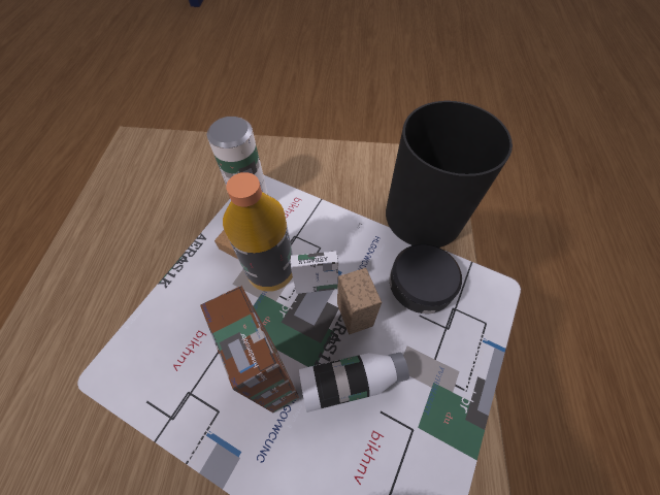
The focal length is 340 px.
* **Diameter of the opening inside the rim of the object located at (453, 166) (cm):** 11
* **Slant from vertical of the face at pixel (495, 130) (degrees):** 1
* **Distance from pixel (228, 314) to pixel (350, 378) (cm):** 17
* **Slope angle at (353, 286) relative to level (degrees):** 0
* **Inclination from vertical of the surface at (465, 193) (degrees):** 1
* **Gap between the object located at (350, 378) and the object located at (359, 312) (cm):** 3
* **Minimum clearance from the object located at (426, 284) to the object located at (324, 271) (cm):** 7
